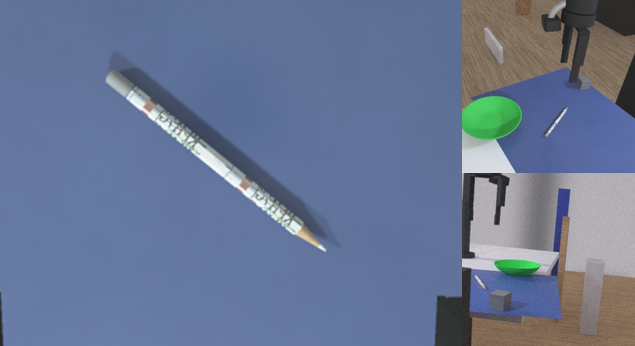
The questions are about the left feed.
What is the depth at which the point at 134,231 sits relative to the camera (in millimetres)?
298

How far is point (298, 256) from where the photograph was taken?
0.30 meters

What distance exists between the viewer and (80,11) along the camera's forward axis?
0.909 feet

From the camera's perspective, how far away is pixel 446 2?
274mm

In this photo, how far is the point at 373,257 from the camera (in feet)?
0.98

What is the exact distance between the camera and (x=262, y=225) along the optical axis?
296 mm

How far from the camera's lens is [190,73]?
0.28m

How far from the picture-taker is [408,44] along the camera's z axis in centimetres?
27.8
